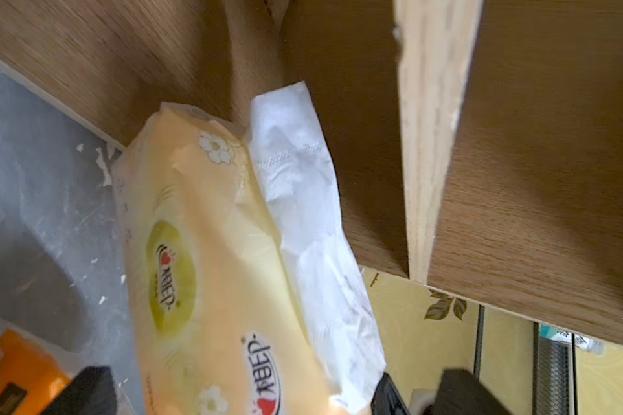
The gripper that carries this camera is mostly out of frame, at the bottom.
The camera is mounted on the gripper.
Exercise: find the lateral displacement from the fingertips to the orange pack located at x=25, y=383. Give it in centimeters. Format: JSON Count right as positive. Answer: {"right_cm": -8.3}
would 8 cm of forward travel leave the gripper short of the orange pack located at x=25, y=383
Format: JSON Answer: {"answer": false}
